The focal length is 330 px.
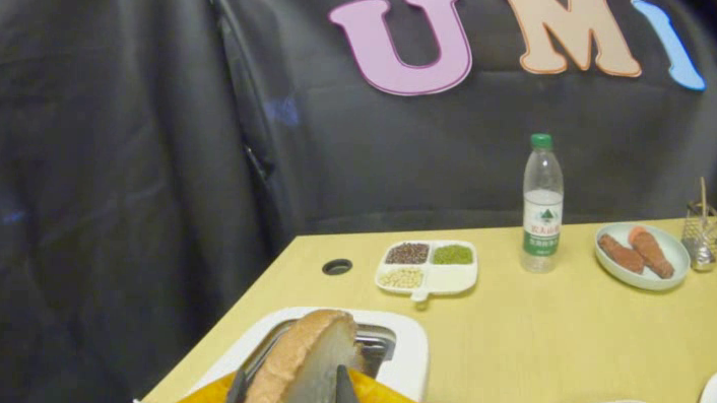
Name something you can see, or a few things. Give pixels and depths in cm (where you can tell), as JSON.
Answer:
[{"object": "light wooden table", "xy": [532, 345], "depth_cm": 33.9}, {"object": "white toaster", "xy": [395, 364], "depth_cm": 15.6}, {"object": "water bottle", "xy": [542, 204]}]

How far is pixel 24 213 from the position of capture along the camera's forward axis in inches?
13.34

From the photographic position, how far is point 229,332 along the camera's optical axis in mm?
468

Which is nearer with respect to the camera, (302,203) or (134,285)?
(134,285)

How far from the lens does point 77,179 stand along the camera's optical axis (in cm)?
44.6

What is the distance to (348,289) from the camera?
21.62 inches

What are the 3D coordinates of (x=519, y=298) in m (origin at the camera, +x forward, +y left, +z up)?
(0.440, -0.249, -0.154)

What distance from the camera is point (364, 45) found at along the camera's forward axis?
30.59 inches

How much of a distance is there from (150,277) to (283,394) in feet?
2.067

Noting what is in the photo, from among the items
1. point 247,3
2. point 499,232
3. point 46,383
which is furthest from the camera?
point 247,3

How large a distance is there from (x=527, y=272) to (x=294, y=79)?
76.8 centimetres

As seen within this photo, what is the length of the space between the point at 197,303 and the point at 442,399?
601mm

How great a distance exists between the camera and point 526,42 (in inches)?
24.93

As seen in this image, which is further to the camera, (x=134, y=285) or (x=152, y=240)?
(x=152, y=240)

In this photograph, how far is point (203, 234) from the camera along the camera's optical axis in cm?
73.5

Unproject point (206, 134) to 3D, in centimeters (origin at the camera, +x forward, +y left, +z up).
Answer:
(74.5, 36.2, 20.1)

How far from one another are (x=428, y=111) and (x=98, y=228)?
2.581 ft

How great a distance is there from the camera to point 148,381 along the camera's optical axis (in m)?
0.487
